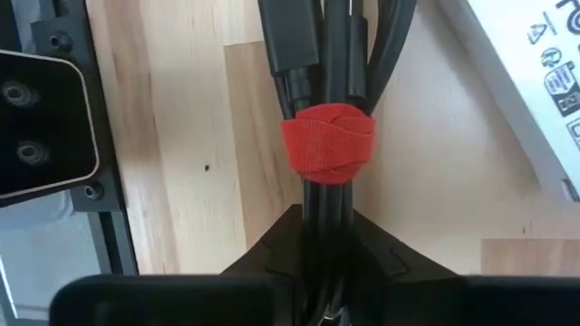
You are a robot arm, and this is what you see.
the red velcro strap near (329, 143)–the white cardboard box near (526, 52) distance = 6 cm
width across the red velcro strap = 2 cm
